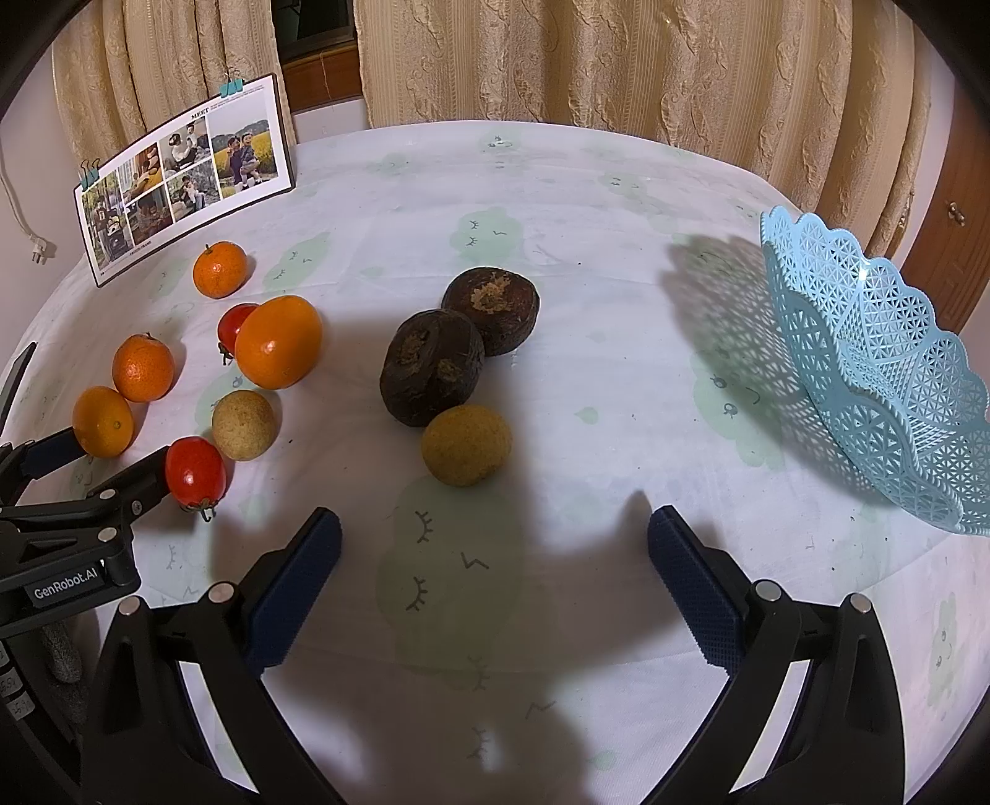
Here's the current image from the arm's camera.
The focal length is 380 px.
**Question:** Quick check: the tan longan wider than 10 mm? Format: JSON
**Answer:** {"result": true}

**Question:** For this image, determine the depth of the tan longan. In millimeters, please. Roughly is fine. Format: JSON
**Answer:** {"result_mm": 111}

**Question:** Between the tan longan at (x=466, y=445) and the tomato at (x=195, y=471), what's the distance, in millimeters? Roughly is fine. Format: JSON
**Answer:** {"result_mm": 98}

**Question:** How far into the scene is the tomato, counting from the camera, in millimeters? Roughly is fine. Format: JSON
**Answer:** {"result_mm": 103}

